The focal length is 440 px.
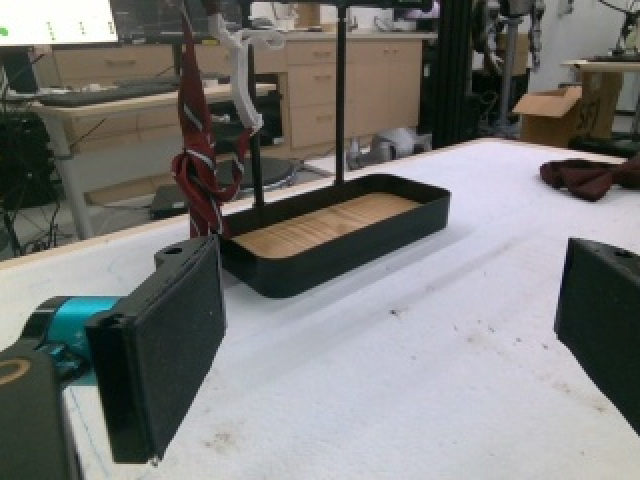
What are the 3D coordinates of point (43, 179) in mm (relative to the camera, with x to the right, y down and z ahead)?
(-1471, -325, 2401)

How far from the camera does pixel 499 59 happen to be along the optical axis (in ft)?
10.699

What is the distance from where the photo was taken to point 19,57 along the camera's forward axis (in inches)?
57.67

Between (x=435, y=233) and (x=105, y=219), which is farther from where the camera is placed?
(x=105, y=219)

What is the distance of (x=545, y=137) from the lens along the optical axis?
208.2 centimetres

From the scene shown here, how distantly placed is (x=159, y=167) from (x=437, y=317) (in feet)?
6.144

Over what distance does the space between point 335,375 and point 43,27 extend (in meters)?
1.653

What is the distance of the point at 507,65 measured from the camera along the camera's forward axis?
3011 millimetres

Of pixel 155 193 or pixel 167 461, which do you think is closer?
pixel 167 461

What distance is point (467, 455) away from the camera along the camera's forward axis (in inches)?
7.04

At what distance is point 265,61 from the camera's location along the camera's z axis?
2660mm

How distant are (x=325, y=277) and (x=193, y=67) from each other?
16.5cm

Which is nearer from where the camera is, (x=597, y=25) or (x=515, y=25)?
(x=515, y=25)

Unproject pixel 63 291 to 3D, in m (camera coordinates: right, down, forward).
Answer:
(-0.182, 0.036, 0.320)

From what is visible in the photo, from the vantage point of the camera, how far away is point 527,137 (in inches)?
84.86

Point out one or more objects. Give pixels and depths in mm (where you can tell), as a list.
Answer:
- monitor (19, 21)
- cardboard box (551, 107): 2022 mm

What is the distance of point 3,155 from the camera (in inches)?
89.52

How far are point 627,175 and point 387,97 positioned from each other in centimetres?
292.9
